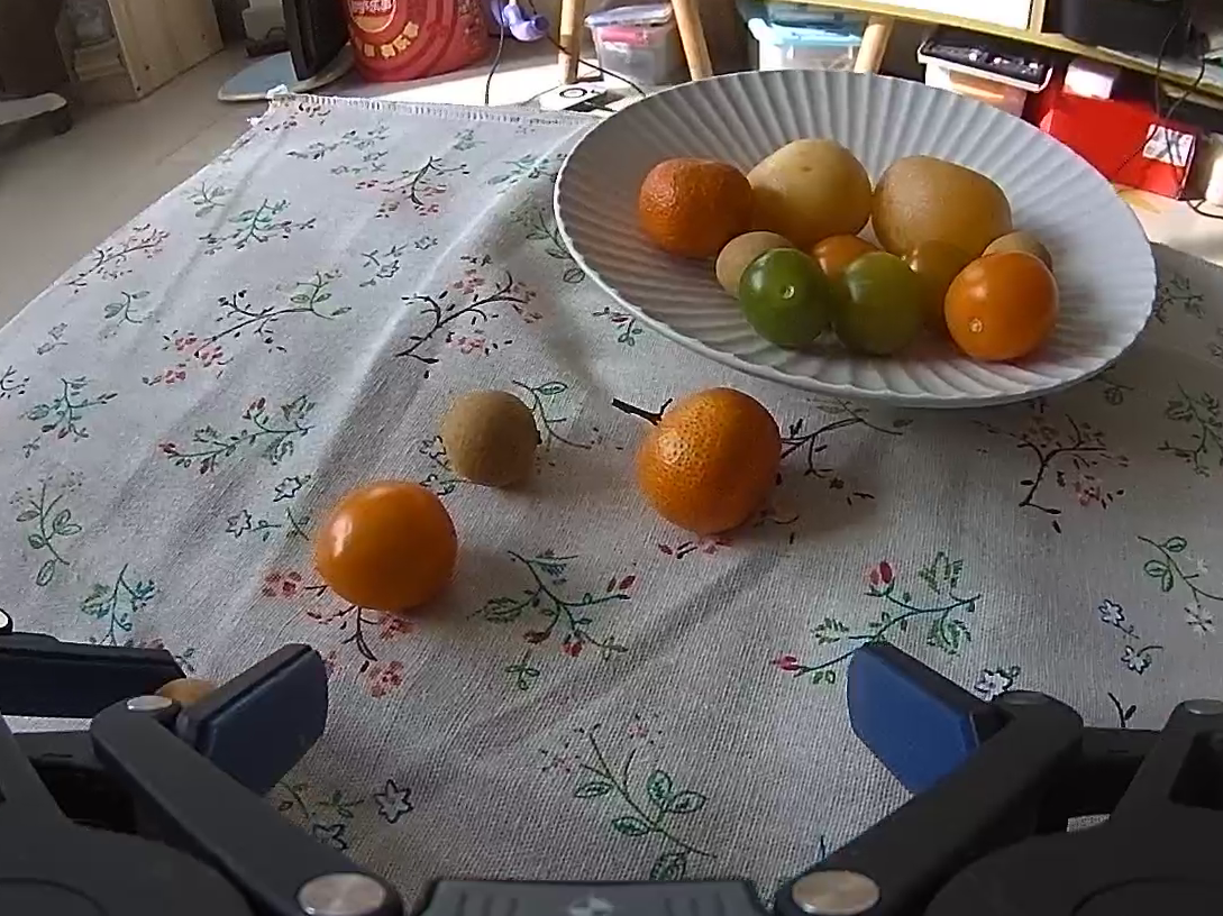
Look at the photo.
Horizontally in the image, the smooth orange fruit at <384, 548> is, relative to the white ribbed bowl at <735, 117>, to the left.
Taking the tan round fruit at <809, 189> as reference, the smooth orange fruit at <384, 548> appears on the left side in the photo.
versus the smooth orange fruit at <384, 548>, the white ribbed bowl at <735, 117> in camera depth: farther
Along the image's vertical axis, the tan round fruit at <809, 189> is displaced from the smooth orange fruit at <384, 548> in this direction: up.
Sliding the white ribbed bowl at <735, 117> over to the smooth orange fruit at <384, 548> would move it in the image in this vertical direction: down.
